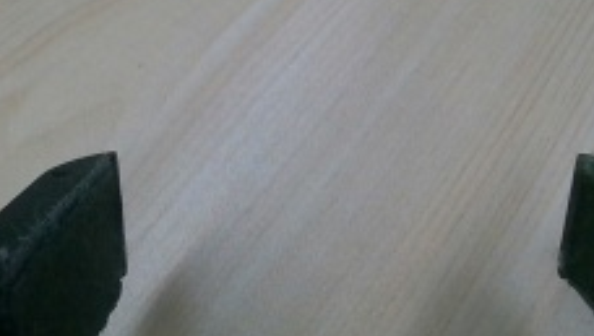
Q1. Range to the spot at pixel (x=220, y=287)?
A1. roughly 0.115 metres

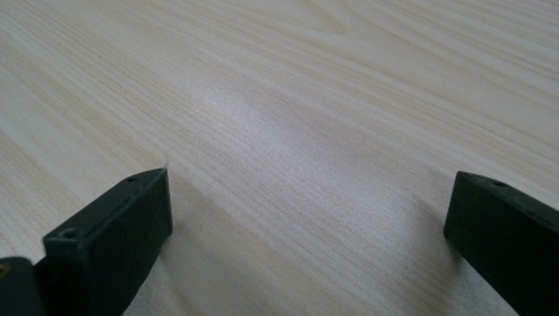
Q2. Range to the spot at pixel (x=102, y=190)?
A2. roughly 0.104 metres

